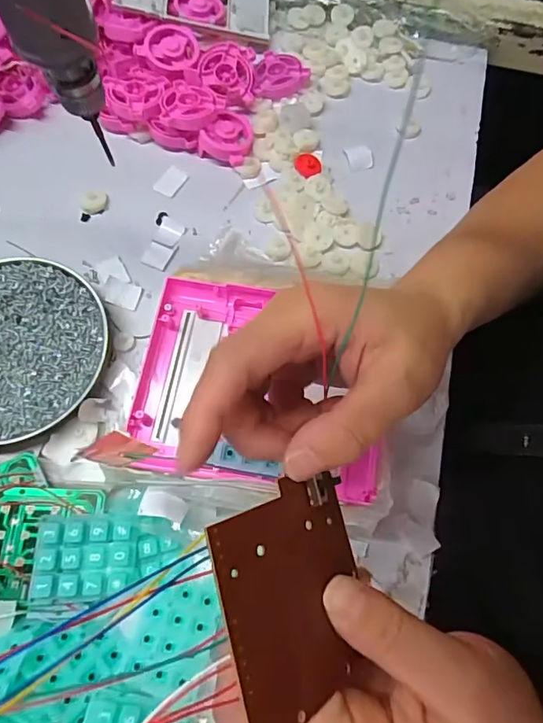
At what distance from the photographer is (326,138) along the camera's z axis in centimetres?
42.4

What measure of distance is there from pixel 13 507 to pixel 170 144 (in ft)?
1.015

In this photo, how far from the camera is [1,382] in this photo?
0.358 metres

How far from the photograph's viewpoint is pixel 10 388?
0.357 metres

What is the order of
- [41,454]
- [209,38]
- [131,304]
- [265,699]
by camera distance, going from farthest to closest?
[209,38] > [131,304] > [41,454] > [265,699]

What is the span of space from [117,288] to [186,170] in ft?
0.420

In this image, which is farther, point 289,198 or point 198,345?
point 289,198

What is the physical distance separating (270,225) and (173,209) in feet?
0.278

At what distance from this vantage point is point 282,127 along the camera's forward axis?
1.391 feet

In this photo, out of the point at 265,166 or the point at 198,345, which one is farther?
the point at 265,166

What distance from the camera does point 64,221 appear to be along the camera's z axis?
1.325 feet

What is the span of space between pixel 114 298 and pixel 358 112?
28.2 cm

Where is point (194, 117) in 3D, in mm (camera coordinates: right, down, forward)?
(-64, -207, 392)

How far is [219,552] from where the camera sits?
15.8cm

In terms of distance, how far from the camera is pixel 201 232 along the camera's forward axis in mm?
402

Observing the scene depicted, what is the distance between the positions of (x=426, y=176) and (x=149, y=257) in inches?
10.00

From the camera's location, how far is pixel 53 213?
0.405 m

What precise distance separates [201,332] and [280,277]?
0.228 feet

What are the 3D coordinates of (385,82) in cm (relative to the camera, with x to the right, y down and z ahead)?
(11.1, -27.2, 44.0)

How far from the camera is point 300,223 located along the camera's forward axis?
0.396 metres

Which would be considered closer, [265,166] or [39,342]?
[39,342]

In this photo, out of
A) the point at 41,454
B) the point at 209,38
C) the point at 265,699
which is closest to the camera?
the point at 265,699

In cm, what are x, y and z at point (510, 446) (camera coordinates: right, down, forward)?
(17.9, 6.2, 35.4)
